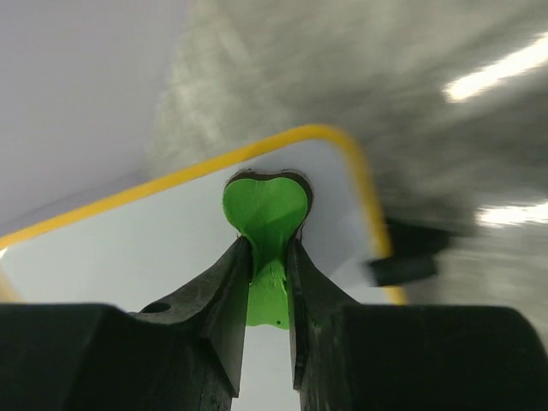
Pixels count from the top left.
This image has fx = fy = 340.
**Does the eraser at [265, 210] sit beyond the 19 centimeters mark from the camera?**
No

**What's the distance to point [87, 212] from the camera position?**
Approximately 15.7 centimeters

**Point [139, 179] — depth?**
Approximately 72.8 centimeters

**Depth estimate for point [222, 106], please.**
Approximately 26.7 centimeters

